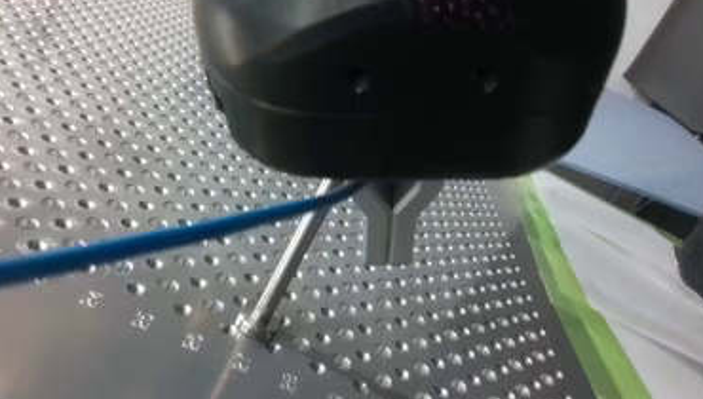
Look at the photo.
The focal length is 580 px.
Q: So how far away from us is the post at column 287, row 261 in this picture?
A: 8.9 inches
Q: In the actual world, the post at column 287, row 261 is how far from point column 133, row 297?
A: 2.4 inches
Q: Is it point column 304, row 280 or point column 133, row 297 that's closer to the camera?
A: point column 133, row 297
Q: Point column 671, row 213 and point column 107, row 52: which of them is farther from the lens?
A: point column 671, row 213
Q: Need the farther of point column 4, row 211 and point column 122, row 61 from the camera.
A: point column 122, row 61
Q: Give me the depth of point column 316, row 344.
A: 9.8 inches
